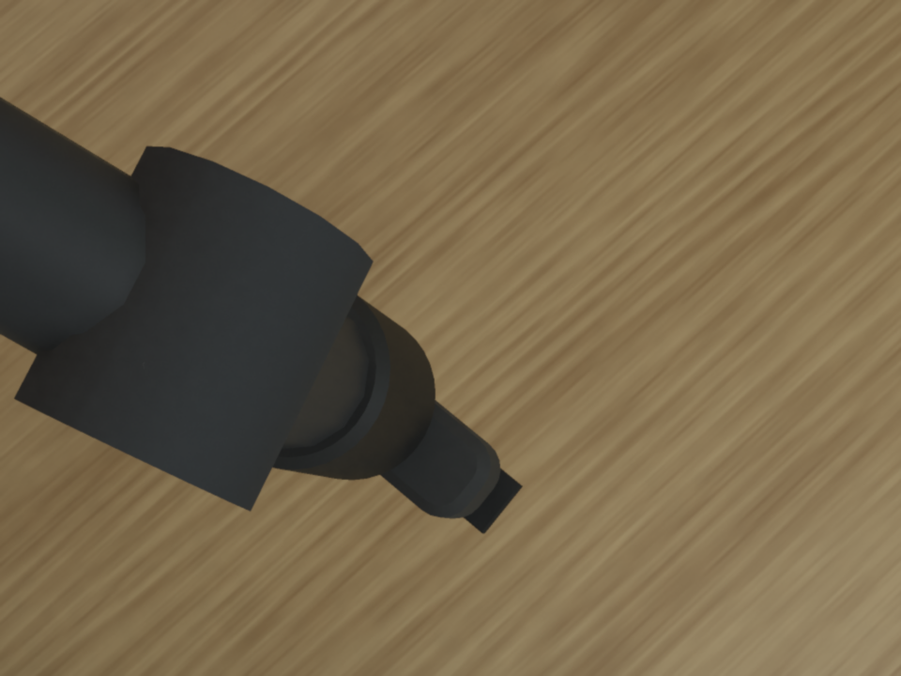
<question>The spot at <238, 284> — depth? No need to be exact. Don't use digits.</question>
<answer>Twenty-eight centimetres.</answer>
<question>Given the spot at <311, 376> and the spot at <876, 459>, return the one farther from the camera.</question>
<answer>The spot at <876, 459>.</answer>
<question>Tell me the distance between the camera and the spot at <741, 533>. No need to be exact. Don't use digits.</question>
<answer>Sixty-six centimetres.</answer>
